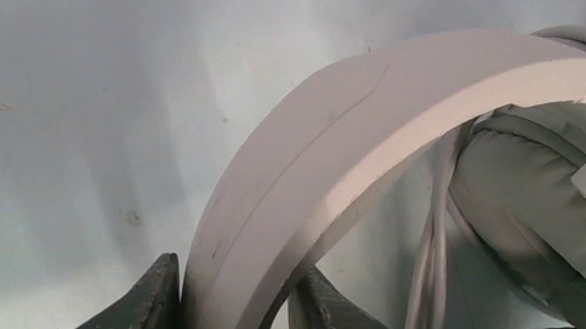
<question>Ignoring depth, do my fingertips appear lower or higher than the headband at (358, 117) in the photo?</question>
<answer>lower</answer>
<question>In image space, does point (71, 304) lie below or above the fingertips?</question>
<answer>below</answer>
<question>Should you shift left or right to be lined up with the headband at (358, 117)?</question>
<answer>right</answer>
